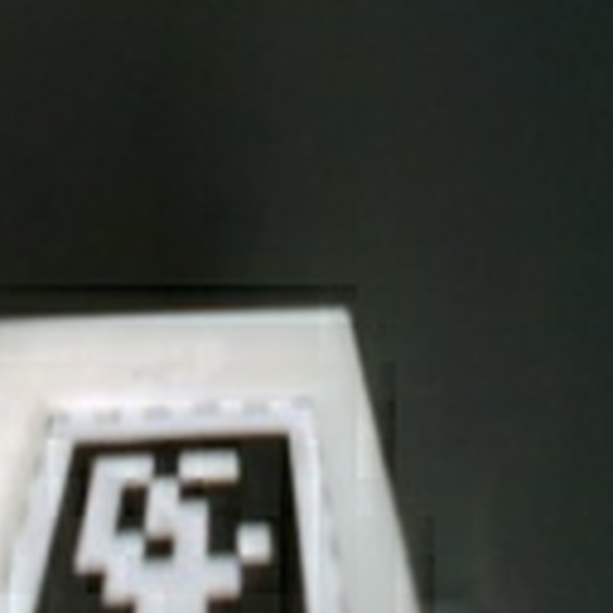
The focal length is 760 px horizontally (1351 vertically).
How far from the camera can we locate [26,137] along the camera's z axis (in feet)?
0.413

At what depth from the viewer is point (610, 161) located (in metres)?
0.139

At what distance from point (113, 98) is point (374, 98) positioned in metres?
0.045

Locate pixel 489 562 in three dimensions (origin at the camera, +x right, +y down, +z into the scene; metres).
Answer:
(0.035, 0.028, 0.152)

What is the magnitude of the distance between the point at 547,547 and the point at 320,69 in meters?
0.070

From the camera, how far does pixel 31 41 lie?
12.3 cm

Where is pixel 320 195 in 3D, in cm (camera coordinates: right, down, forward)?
(0.3, -1.1, 13.4)

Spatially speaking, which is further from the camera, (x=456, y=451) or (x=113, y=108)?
(x=456, y=451)

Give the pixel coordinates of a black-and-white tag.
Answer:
(171, 543)

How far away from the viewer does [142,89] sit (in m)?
0.127

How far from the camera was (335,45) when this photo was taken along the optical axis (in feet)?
0.423

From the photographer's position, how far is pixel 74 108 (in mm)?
126

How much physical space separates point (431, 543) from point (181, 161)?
0.209ft

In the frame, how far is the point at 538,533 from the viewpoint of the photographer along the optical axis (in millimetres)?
152

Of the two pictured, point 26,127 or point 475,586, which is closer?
point 26,127

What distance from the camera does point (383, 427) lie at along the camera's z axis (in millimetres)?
144

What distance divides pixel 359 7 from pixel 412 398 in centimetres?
4.2
